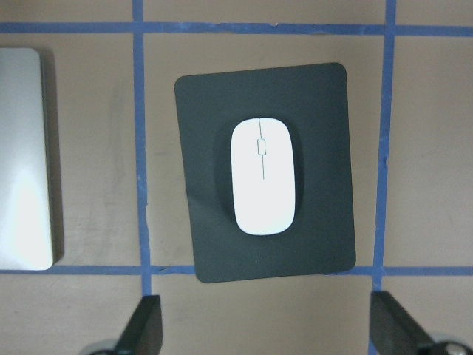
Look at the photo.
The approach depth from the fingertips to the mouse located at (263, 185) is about 16.4 centimetres.
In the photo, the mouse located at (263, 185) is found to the right of the gripper.
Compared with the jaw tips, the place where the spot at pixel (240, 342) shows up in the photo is lower.
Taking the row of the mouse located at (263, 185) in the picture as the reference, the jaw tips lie below it.
